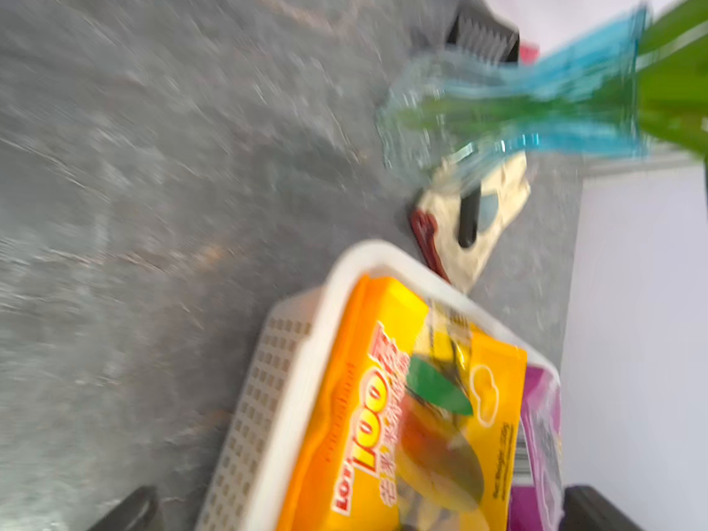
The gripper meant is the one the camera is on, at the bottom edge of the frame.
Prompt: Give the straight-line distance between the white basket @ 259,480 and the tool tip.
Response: 9.7 centimeters

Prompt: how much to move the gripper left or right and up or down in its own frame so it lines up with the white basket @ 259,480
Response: 4.1 centimeters left; 6.5 centimeters down

